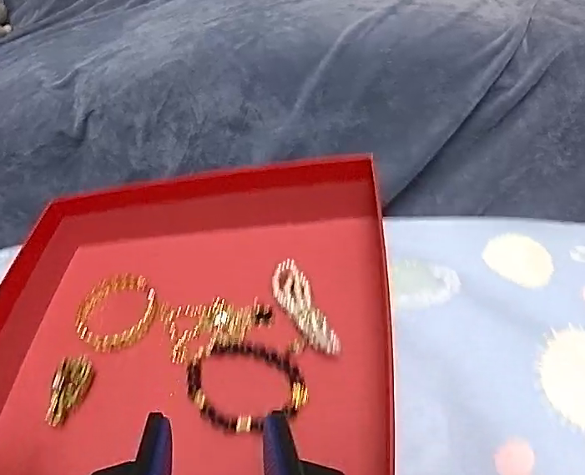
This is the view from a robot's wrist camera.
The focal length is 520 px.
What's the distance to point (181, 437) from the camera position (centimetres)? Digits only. 24.9
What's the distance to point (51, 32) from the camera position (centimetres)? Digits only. 95.0
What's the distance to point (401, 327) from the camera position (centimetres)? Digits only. 28.3
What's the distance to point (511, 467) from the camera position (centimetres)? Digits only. 20.9
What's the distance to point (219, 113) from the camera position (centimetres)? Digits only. 74.3
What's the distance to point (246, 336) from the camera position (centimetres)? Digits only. 29.2
